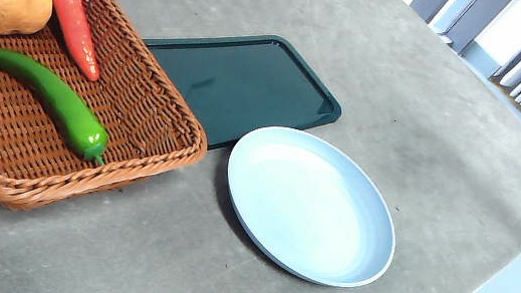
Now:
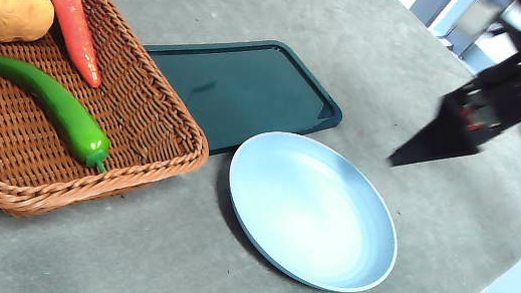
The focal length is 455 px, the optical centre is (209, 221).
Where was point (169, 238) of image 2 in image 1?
[167, 232]
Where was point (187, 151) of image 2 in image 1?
[185, 144]
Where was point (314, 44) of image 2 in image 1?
[314, 39]
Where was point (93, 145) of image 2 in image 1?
[91, 139]
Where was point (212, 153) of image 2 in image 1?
[210, 147]
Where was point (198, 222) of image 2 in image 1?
[196, 216]
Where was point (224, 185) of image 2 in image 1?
[222, 179]
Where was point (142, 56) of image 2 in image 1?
[140, 50]
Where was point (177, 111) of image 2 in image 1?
[175, 105]
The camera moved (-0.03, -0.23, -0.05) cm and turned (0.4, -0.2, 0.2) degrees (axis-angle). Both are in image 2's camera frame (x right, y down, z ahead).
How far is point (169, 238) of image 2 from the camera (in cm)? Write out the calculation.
Match in image 1: (167, 232)
Lens distortion: small
Corrected for the turn = (167, 232) rotated by (-0.4, 0.2, -0.2) degrees = (169, 235)
Parallax in y = 235 - 238 = -3 px, too small to triangulate
Depth by eye: about 40.4 cm
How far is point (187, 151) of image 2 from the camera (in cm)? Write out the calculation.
Match in image 1: (185, 144)
Lens distortion: small
Corrected for the turn = (185, 144) rotated by (-0.4, 0.2, -0.2) degrees = (186, 147)
Parallax in y = 147 - 151 = -4 px, too small to triangulate
Depth by eye: about 40.4 cm
